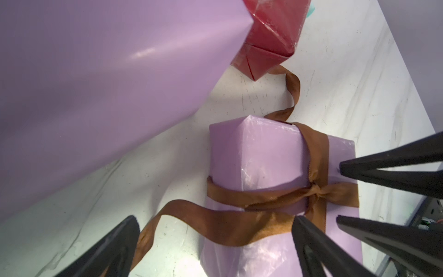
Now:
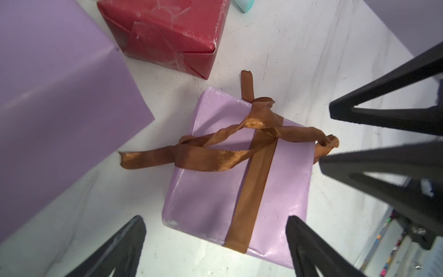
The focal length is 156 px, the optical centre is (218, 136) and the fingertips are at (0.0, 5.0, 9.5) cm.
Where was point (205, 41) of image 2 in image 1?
[285, 41]
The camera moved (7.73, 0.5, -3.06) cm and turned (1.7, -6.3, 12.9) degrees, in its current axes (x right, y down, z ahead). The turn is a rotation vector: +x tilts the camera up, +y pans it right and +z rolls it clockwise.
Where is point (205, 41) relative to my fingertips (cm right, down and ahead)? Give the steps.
In image 1: (285, 41)
Lens distortion: small
With the camera's turn undone = (285, 41) rotated by (-1.7, 6.3, -12.9) degrees = (281, 28)
Parallax in x = 281 - 205 = 76 px
Pixels from centre = 281 - 218 = 63 px
Depth = (focal length × move right - pixels from centre × move ahead) / parallax = (156 × 7.73 - 63 × (-3.06)) / 76 = (1205.88 - (-192.78)) / 76 = 1398.66 / 76 = 18.4 cm
Right of the camera ≈ -1.5 cm
Down from the camera ≈ -10.6 cm
Offset = (right, down, depth) - fingertips = (-1.5, -10.6, 18.4) - (0.0, 5.0, 9.5) = (-1.5, -15.6, 8.9) cm
If I closed now, would that point be between the fingertips? no
